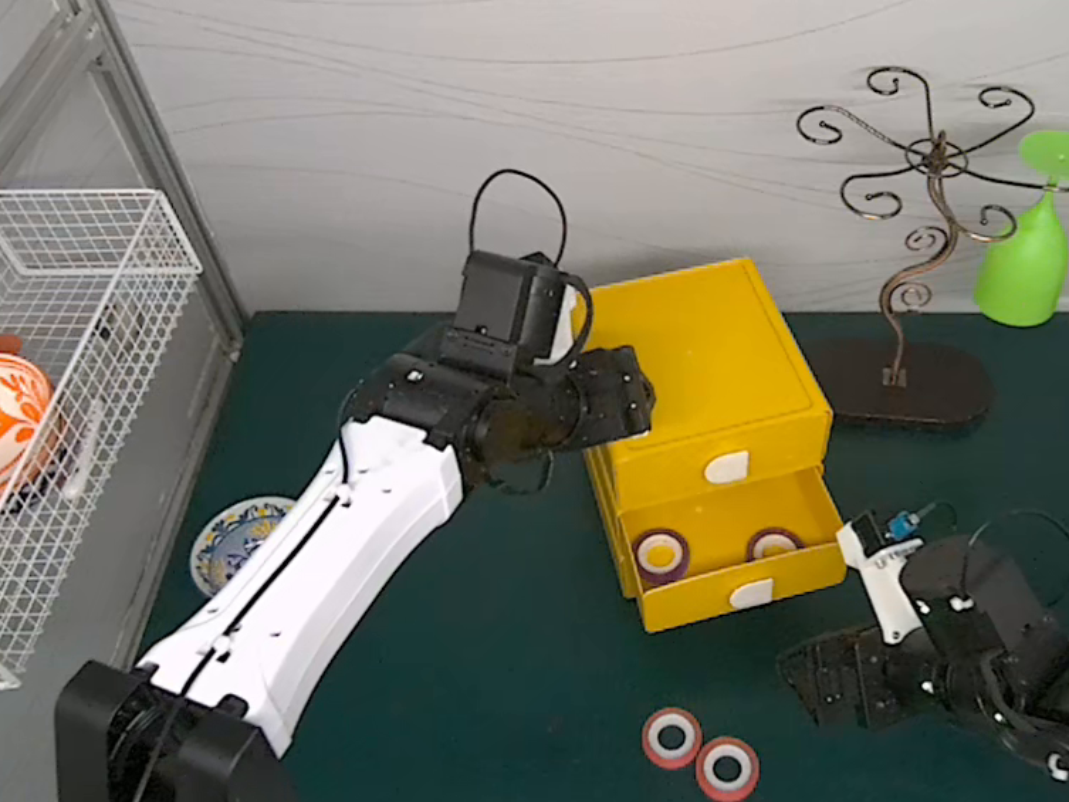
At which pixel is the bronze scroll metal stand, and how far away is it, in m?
(889, 378), 1.154 m
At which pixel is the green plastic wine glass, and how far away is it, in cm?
(1020, 276), 97.5 cm
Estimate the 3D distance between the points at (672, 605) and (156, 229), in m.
0.495
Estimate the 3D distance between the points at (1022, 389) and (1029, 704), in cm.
61.4
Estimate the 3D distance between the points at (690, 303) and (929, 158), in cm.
25.0
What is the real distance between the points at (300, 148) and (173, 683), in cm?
77.8
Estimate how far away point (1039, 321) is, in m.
1.002
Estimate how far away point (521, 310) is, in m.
0.640
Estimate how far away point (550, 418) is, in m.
0.698
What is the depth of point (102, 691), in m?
0.448
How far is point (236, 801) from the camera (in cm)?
42.5
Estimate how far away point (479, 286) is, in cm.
63.7
